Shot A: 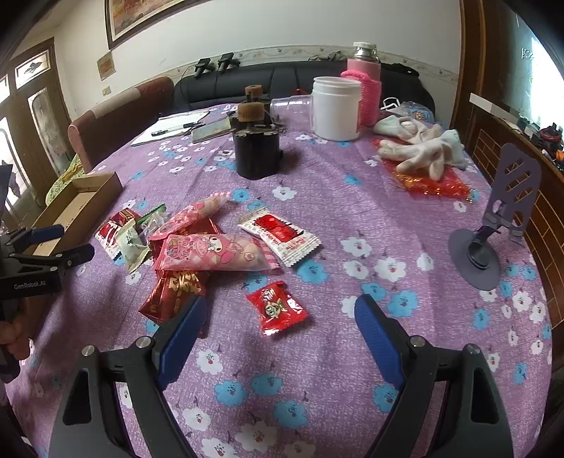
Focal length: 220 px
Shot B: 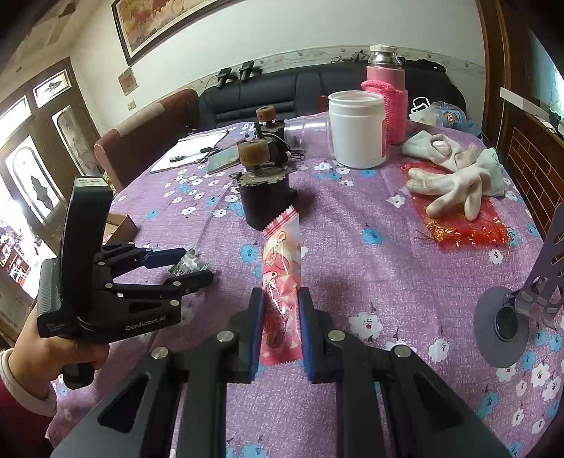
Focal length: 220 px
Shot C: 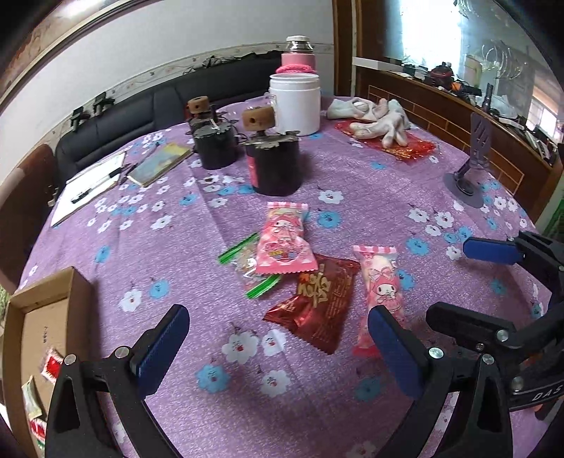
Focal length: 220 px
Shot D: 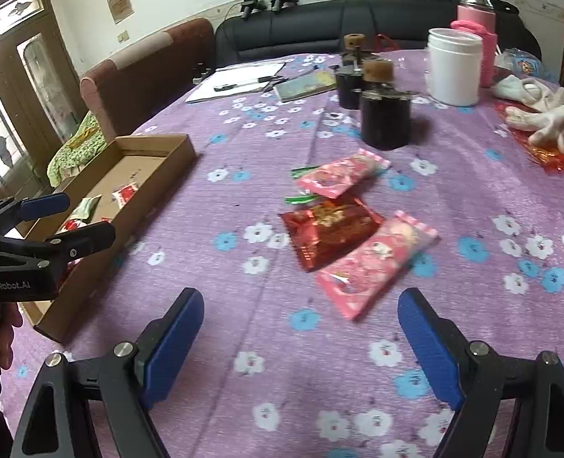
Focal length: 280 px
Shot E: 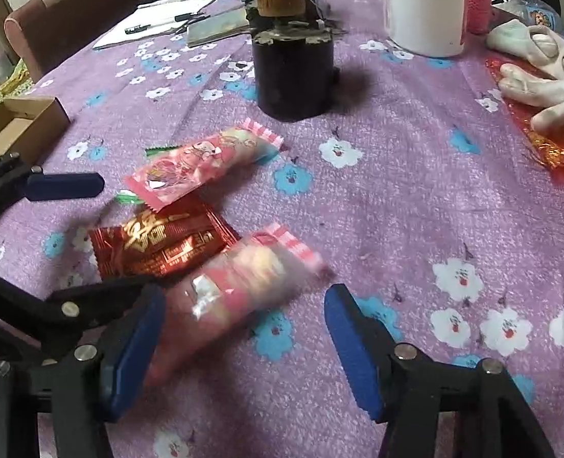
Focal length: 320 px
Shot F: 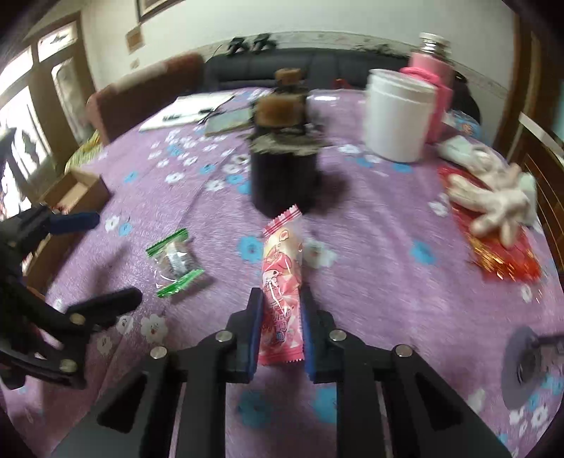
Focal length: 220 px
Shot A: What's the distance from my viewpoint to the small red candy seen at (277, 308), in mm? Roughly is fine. 142 millimeters
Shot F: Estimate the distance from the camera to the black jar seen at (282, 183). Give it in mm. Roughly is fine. 158 millimeters
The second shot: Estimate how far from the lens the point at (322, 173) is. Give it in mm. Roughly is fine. 300 millimeters
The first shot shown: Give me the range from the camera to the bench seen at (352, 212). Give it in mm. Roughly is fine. 214 millimeters
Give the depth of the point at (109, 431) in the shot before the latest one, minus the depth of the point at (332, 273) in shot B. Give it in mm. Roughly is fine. -82 millimeters
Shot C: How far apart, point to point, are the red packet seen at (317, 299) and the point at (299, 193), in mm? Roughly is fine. 133 millimeters
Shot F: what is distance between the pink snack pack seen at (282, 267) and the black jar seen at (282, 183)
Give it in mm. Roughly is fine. 66 millimeters
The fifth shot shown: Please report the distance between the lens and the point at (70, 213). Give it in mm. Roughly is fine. 197 millimeters
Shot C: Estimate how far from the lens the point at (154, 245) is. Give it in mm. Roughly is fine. 199 millimeters
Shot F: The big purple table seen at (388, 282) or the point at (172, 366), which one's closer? The point at (172, 366)
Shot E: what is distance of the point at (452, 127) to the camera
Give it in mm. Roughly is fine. 167 millimeters
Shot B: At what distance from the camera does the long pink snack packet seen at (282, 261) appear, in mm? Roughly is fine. 128 millimeters
